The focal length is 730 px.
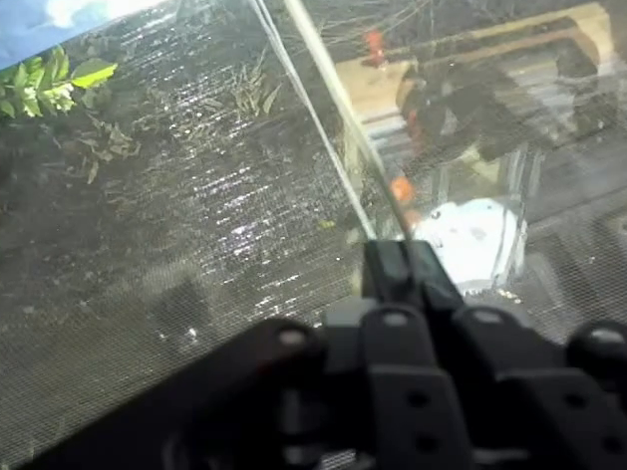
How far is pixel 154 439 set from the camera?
9.5 centimetres

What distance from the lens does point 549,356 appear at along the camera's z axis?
123mm

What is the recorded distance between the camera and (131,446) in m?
0.09

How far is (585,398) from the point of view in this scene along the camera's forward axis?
0.333ft

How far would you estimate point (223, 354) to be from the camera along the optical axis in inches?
4.49

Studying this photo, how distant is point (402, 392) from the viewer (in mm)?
100

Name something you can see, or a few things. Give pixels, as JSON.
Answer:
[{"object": "thin pale cord", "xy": [307, 33]}]

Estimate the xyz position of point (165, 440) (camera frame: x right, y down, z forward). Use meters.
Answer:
(-0.019, 0.027, 0.095)

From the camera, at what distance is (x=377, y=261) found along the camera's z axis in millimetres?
156

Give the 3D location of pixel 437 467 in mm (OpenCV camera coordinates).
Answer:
(14, 27, 86)

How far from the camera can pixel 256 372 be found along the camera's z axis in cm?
11.1
